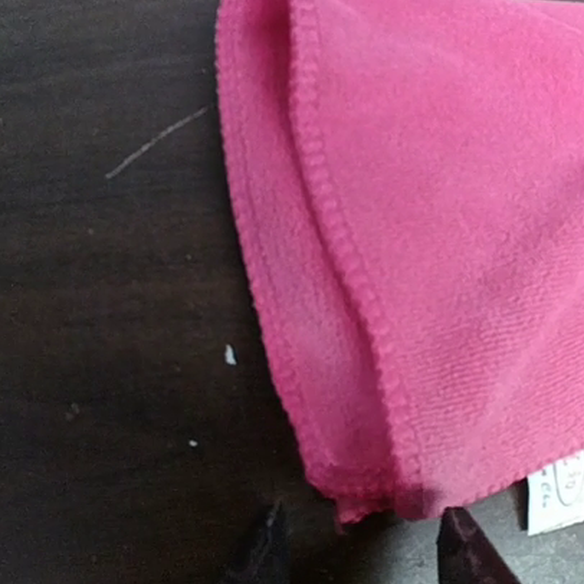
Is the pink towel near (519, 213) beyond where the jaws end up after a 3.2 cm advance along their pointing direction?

Yes.

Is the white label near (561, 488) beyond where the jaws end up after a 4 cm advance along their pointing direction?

No.

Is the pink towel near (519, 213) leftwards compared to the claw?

No.

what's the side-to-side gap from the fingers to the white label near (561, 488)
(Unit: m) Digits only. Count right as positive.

0.05

